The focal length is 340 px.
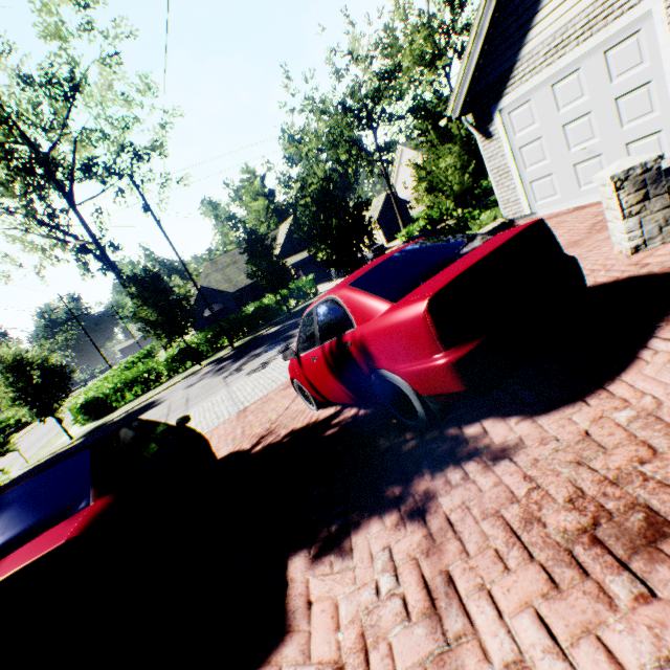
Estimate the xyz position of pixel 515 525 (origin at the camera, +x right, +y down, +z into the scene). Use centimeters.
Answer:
(94, 99, 175)

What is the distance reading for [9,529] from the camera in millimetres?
2379

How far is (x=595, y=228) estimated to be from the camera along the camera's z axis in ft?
20.9

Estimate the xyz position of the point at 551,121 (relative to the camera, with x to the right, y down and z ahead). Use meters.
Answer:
(5.17, -5.10, 8.02)

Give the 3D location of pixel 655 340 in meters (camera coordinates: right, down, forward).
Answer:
(2.21, 0.04, 2.31)

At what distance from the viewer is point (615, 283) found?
336cm

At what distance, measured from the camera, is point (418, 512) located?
7.29 feet

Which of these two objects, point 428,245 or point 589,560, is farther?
point 428,245

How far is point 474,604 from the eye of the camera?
1.53 meters

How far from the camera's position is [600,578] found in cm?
134

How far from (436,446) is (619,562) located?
1416 millimetres

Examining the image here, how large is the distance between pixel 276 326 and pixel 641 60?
20.3 meters

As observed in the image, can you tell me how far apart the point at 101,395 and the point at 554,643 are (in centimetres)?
2740

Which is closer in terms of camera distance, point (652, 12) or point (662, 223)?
point (662, 223)

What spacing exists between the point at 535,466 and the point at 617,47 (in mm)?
8922

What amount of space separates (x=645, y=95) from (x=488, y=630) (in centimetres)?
952

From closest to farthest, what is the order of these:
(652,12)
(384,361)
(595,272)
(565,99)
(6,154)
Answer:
(384,361)
(595,272)
(652,12)
(565,99)
(6,154)

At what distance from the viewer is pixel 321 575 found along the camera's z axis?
222 cm

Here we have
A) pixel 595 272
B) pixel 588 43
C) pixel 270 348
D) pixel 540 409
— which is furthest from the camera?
pixel 270 348

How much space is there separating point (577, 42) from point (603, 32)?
462 millimetres

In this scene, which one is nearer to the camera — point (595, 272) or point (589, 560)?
point (589, 560)

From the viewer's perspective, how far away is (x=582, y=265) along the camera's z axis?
174 inches

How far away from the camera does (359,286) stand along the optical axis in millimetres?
3252
